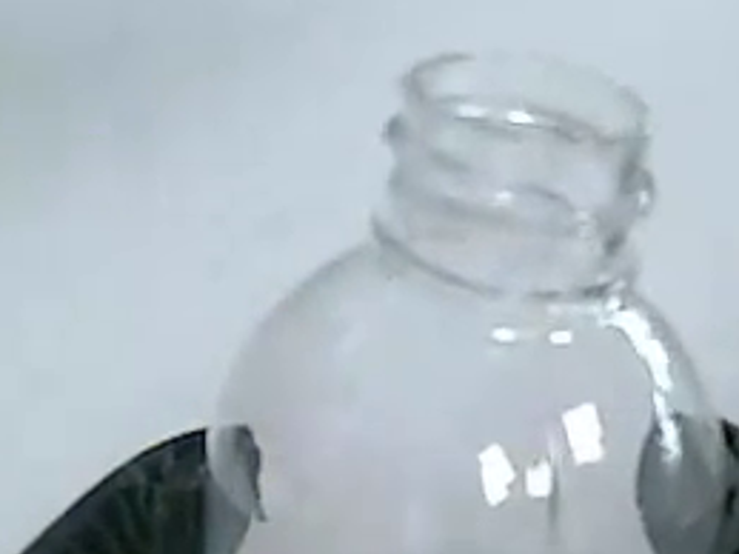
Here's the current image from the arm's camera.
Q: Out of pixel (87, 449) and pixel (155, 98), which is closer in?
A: pixel (87, 449)
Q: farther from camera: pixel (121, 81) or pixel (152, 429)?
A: pixel (121, 81)
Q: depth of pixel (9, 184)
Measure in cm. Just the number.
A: 33.4
